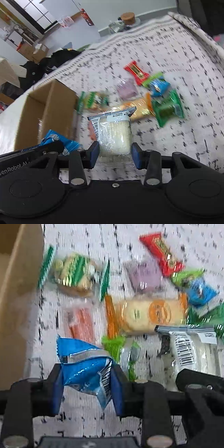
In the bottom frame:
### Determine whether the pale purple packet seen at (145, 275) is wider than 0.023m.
yes

